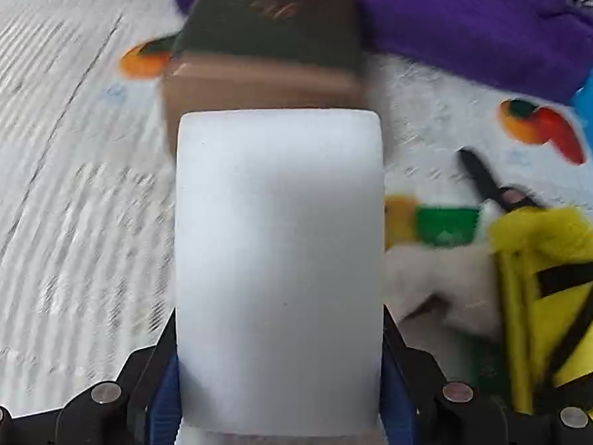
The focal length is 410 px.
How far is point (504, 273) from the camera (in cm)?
13.5
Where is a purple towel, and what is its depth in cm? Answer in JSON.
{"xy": [440, 1], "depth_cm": 30.4}
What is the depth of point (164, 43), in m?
0.23
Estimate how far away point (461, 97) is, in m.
0.24
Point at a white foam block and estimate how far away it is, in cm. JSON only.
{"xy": [278, 193], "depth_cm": 9.5}
